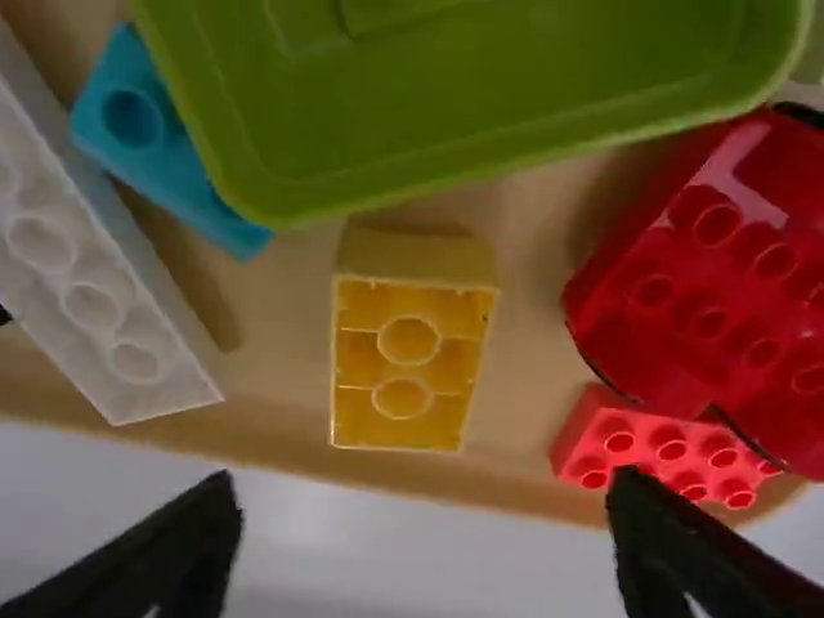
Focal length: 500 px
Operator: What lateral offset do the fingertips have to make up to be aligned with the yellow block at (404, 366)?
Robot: Left 0.004 m
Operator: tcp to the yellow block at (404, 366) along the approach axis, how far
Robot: 0.022 m
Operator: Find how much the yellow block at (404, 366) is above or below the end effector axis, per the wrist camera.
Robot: Up 0.015 m
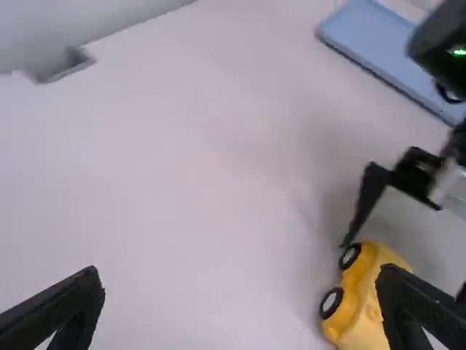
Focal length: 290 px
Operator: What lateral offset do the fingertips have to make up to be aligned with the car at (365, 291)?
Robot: Right 0.095 m
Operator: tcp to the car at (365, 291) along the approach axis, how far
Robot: 0.085 m
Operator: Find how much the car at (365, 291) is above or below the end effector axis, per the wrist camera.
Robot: Down 0.100 m
